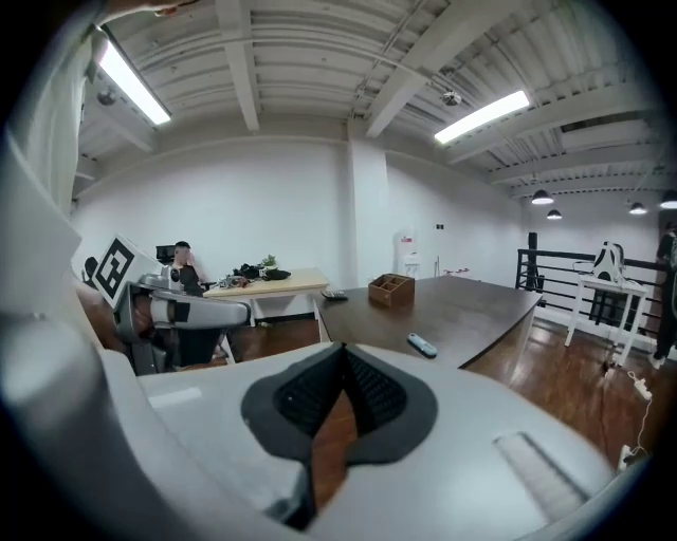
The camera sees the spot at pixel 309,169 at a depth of 76.6 in.
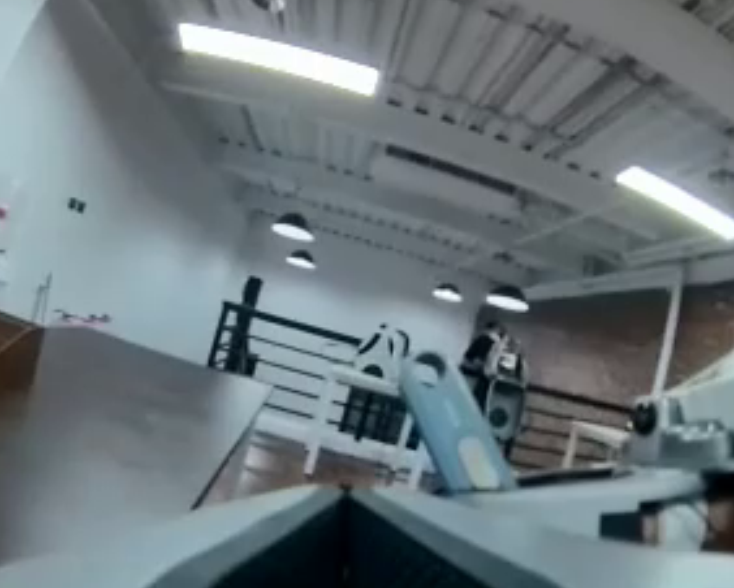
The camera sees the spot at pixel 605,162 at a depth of 121.6 in.
